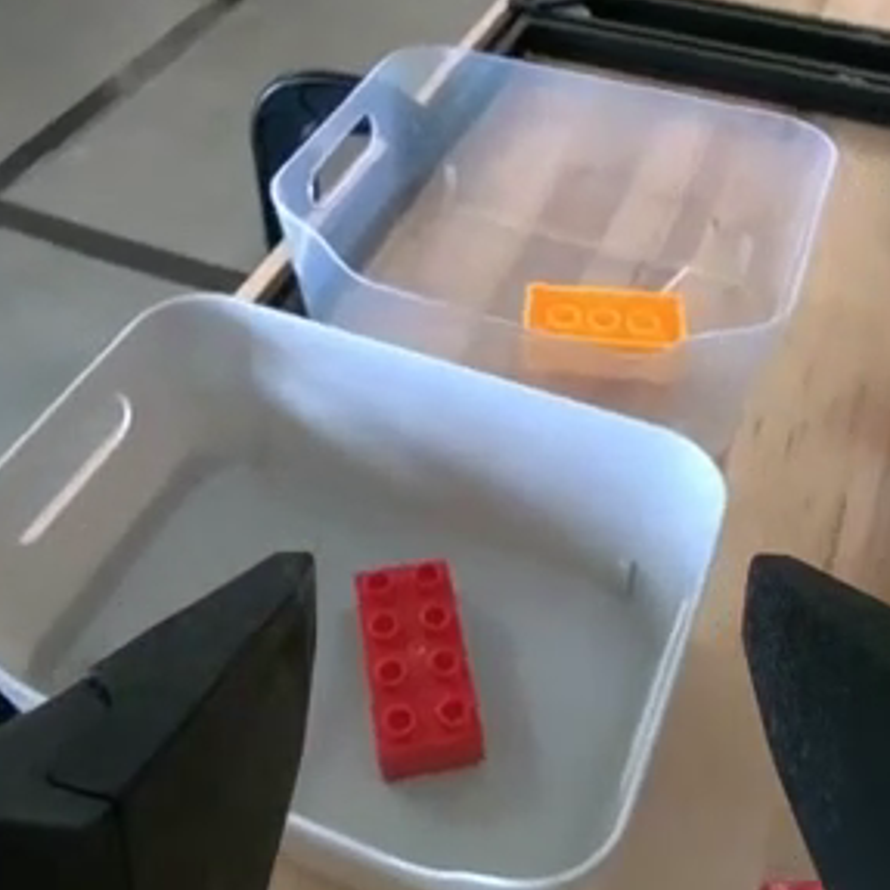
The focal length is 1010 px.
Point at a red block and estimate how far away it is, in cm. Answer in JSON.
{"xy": [410, 627], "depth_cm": 31.1}
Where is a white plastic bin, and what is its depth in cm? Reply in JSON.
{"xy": [252, 435], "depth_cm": 36.6}
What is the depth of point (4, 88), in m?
2.207
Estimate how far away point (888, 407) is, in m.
0.402
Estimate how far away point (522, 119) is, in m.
0.466
